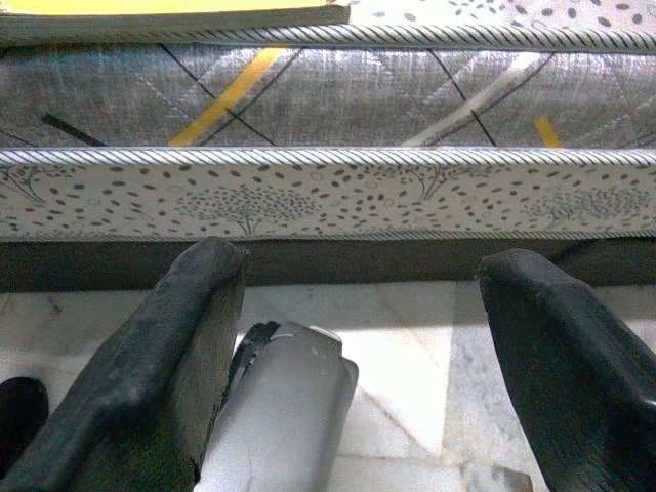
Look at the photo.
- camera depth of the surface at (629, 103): 25.5 cm
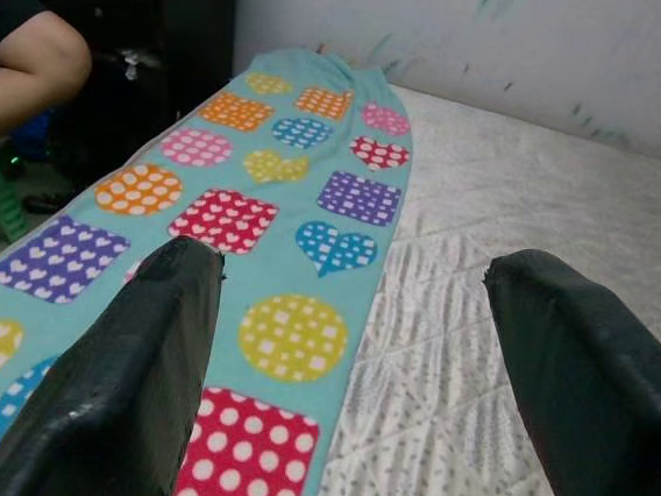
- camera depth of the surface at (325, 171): 90.7 cm
